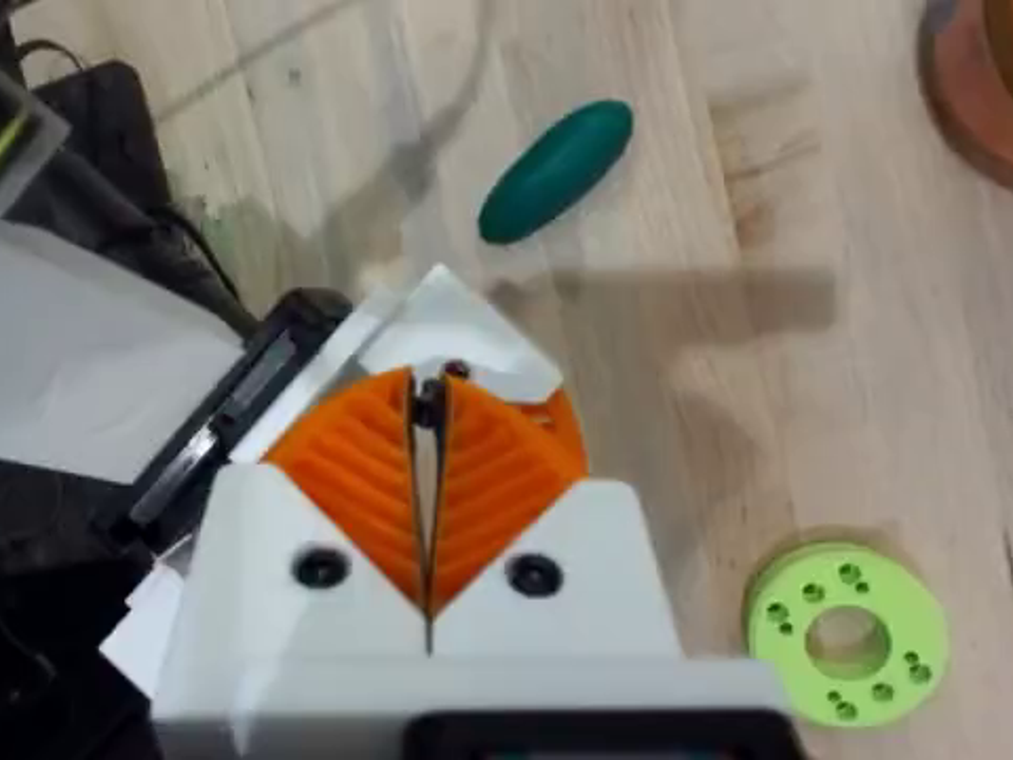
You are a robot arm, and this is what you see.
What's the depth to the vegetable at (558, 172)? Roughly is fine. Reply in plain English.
In camera coordinates, the vegetable at (558, 172) has a depth of 36 cm.
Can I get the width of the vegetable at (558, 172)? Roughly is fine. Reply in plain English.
A gripper closing on the vegetable at (558, 172) needs an opening of about 4 cm.
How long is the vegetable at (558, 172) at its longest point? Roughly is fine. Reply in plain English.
Lengthwise, the vegetable at (558, 172) comes in at around 9 cm.
